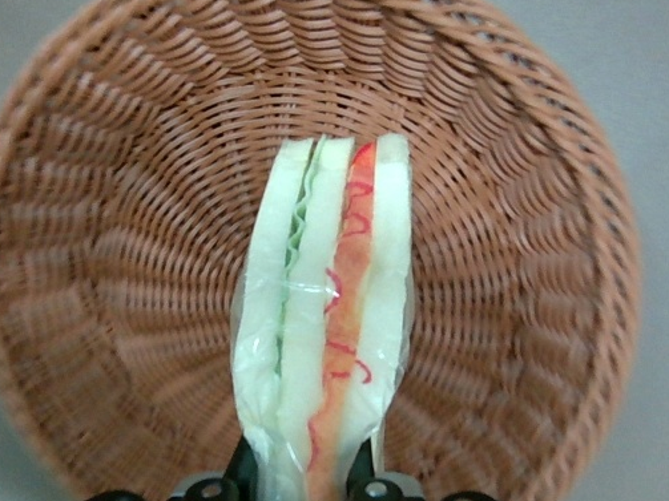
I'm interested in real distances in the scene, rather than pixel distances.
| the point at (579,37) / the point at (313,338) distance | 19.3 centimetres |
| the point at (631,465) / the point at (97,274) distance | 30.7 centimetres |
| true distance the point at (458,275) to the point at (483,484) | 10.0 centimetres |
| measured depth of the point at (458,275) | 24.7 centimetres |
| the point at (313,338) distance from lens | 13.9 centimetres |
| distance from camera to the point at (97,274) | 27.5 centimetres |
